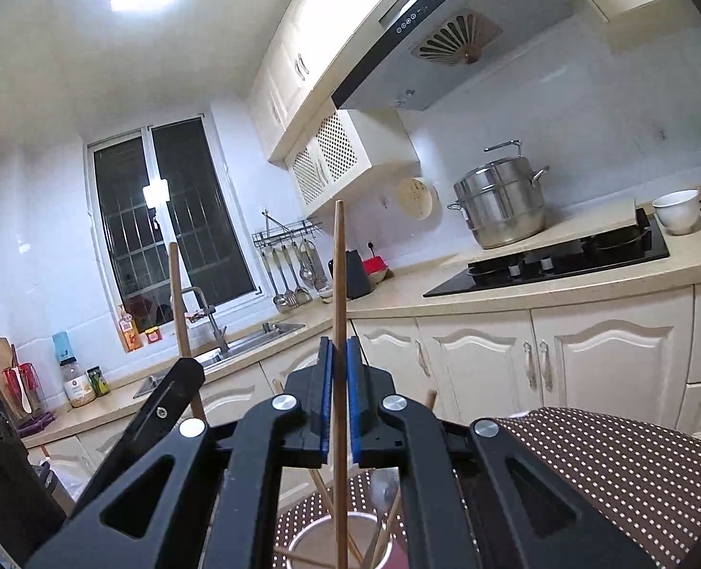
Of the spot at pixel <377, 447> and the spot at pixel <172, 388>, which sits deeper in the scene? The spot at pixel <172, 388>.
How much farther than the spot at pixel <551, 105> is the spot at pixel <228, 187> from the camera? 0.940 m.
Quick one: depth of the spot at pixel <443, 378>? 0.910 m.
distance the spot at pixel <443, 378> and the spot at pixel <228, 187> 1.597 m.
Give me the range from the camera to the spot at pixel <108, 235>. 1.320 m.
